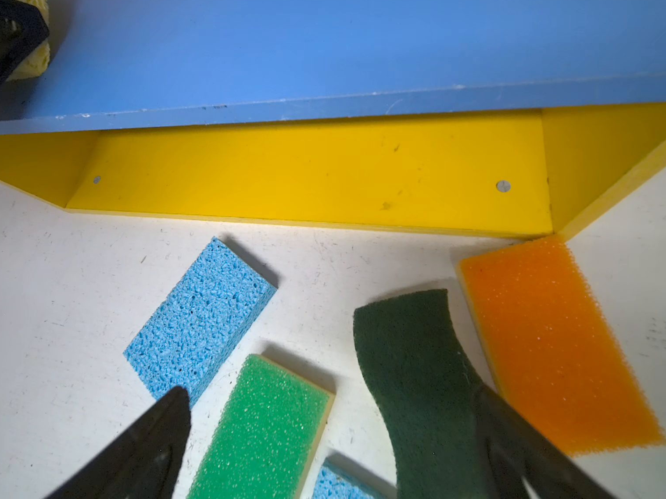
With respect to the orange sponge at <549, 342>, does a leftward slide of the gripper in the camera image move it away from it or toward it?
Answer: Away from it
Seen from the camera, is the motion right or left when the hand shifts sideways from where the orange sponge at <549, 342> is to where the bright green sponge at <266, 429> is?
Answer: Left
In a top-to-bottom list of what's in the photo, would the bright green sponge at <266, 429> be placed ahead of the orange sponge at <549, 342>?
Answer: No
